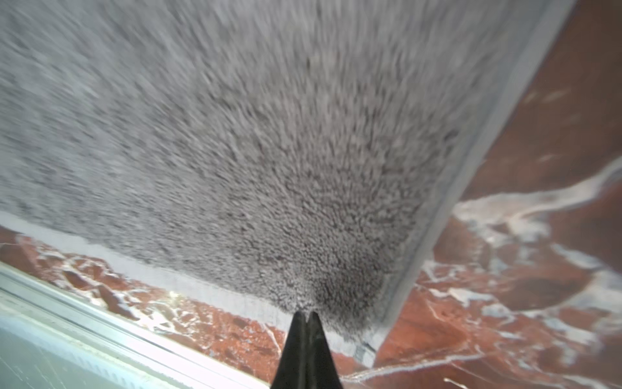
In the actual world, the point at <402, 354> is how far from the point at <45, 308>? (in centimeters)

32.3 cm

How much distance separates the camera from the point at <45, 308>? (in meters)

0.215 m

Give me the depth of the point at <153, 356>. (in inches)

7.9 in

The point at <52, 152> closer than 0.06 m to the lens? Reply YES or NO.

NO

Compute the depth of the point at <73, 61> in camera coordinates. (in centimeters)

7.7 cm

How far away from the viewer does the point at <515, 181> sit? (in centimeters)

7.4 cm

